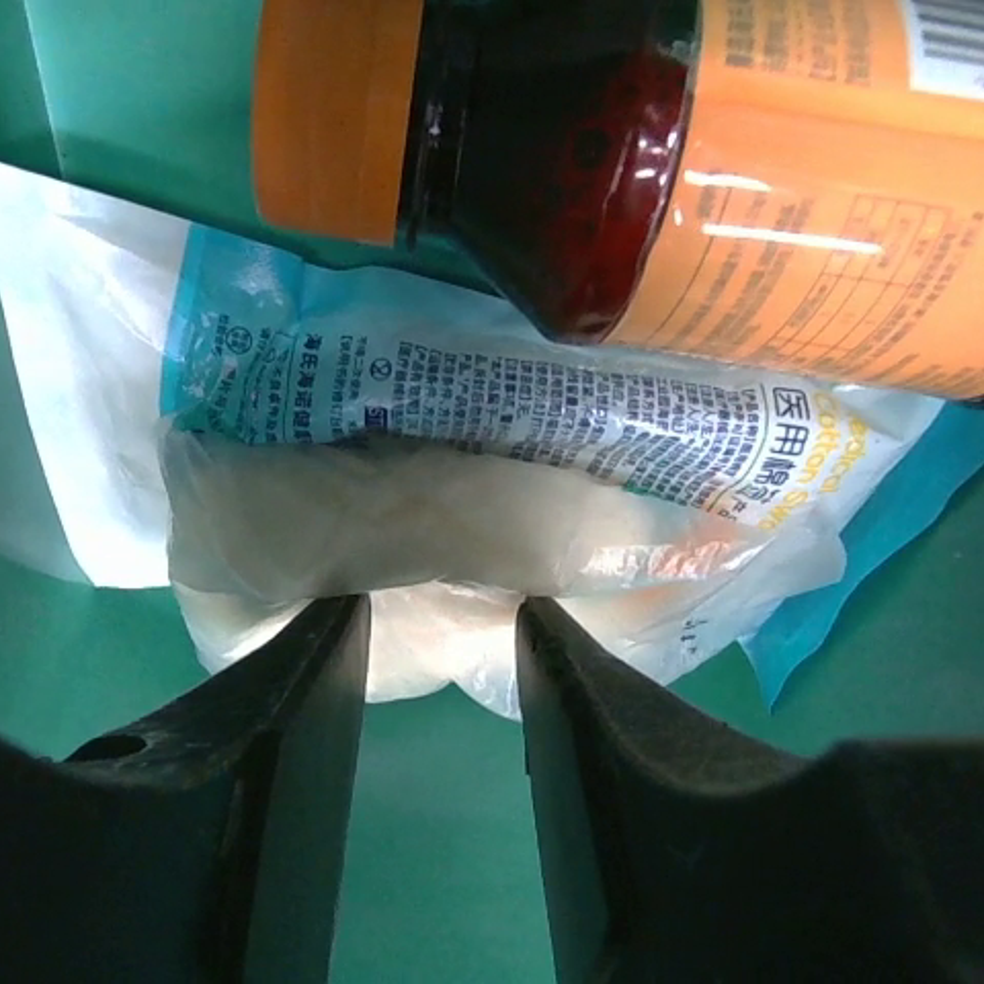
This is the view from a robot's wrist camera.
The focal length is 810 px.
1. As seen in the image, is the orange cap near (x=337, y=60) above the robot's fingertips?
yes
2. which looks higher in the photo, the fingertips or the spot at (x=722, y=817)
the fingertips
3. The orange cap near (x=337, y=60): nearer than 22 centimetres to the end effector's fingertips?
yes
